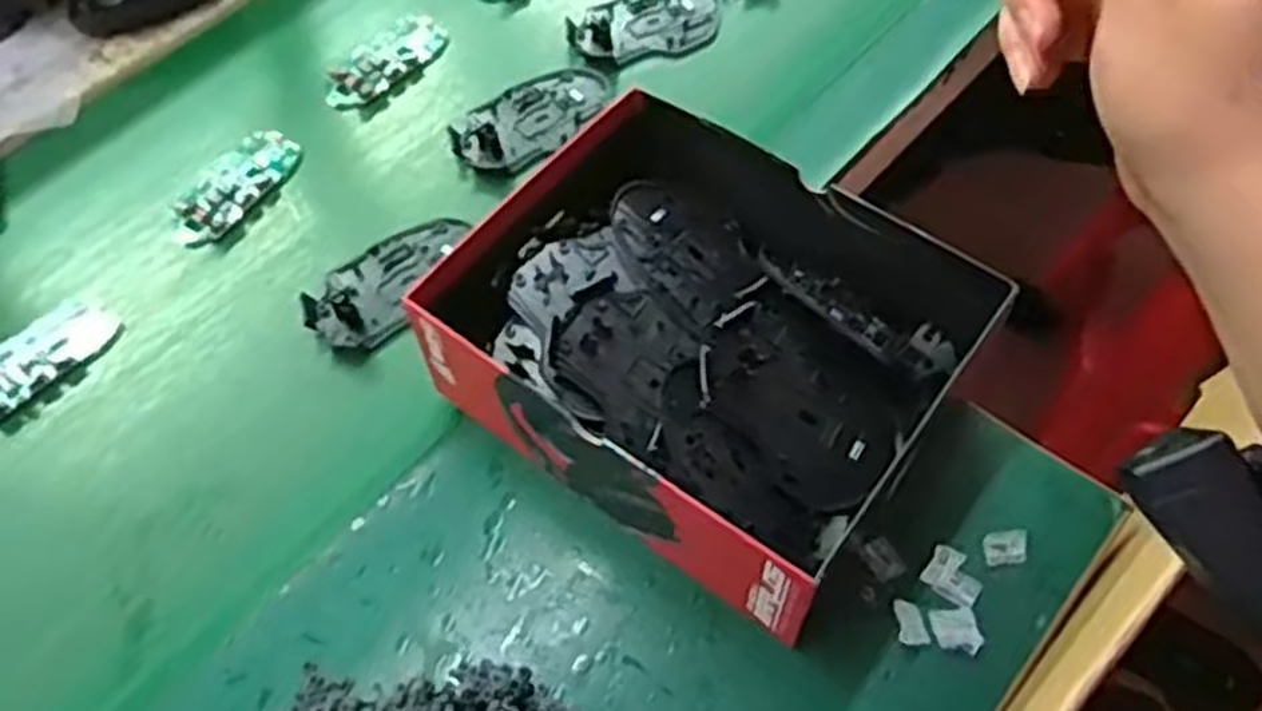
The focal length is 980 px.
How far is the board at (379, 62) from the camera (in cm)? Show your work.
Opposite edges: (327, 105), (440, 24)
True size ≈ 10.0 cm
Size in pixels = sqrt((440 - 327)^2 + (105 - 24)^2) = 139 px
Distance = focal length * true size / size in pixels = 980 * 10.0 / 139 = 70.5 cm
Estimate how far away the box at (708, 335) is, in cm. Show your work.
Opposite edges: (487, 215), (899, 482)
True size ≈ 25.8 cm
Size in pixels = sqrt((899 - 487)^2 + (482 - 215)^2) = 491 px
Distance = focal length * true size / size in pixels = 980 * 25.8 / 491 = 51.5 cm
